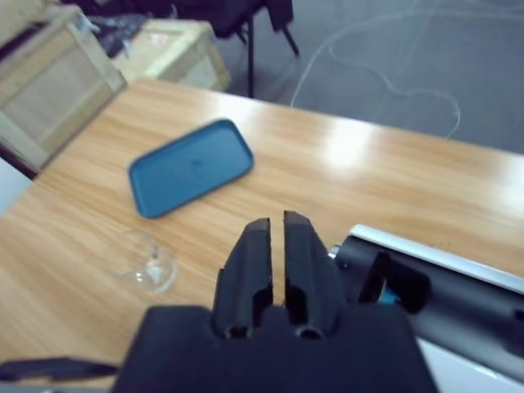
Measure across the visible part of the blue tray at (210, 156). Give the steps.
Physical size ≈ 23.7 cm
Edge pixels: (133, 194), (244, 140)
Size in pixels = √((244 - 133)² + (194 - 140)²) = 123 px
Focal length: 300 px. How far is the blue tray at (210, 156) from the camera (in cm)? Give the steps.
Distance from the camera = focal length × physical size / size in pixels = 300 × 23.7 / 123 = 57.8 cm
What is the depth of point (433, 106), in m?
1.57
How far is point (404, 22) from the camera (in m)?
1.98
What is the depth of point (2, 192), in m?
0.66
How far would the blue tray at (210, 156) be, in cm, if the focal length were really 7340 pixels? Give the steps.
Distance from the camera = focal length × physical size / size in pixels = 7340 × 23.7 / 123 = 1414.3 cm
